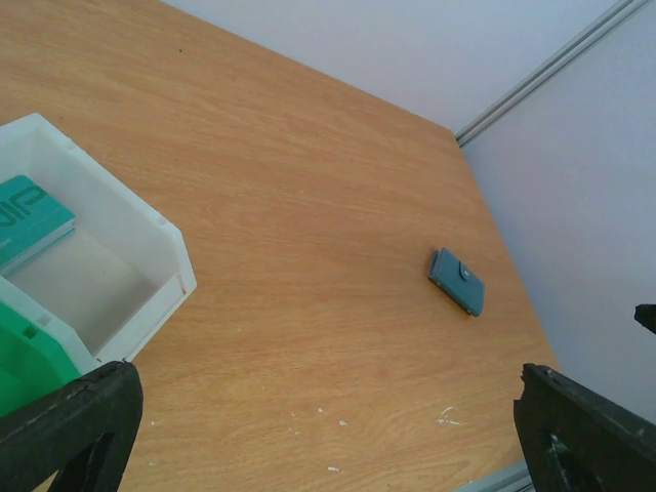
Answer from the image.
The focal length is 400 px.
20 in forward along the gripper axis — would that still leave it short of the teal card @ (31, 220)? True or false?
false

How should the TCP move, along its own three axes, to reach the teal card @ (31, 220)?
left 236 mm, down 49 mm and forward 215 mm

